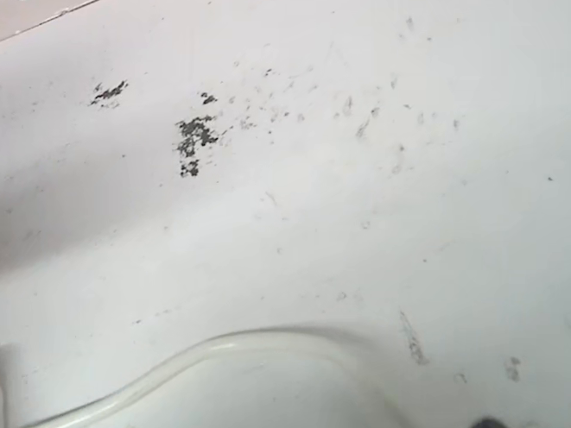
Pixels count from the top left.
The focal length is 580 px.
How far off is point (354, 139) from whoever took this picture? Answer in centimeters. approximately 31.4 cm
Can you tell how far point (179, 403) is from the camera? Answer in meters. approximately 0.245 m
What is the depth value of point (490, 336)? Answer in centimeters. approximately 24.1 cm
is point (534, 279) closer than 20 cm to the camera no
